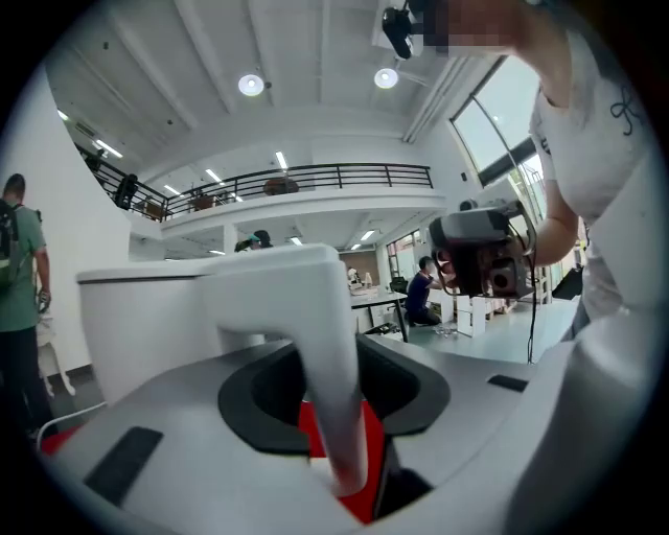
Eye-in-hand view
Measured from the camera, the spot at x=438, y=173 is 10.2 feet away.
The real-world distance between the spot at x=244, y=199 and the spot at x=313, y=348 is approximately 14.0 feet.
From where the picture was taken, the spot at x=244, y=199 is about 11.0 feet away.
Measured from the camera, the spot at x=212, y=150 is 9.5 feet away.
